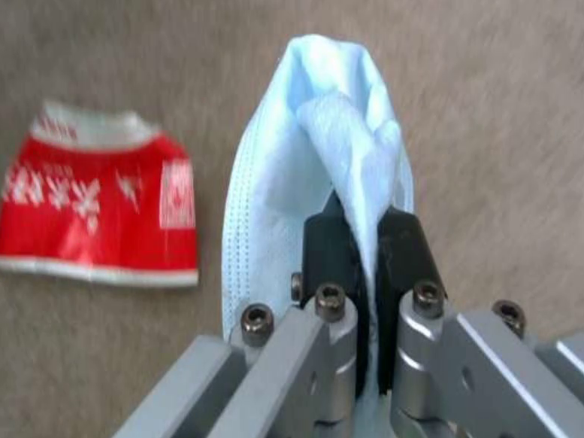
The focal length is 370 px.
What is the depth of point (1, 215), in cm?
27.0
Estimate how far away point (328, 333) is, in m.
0.086
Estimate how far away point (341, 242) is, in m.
0.111
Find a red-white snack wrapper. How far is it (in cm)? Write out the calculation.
Location: (97, 192)
Endpoints: (3, 183), (193, 206)
Apparent size = sqrt((193 - 3)^2 + (206 - 183)^2) = 191 px
Physical size: about 14.6 cm
Distance from the camera = focal length * physical size / apparent size = 370 * 14.6 / 191 = 28.3 cm
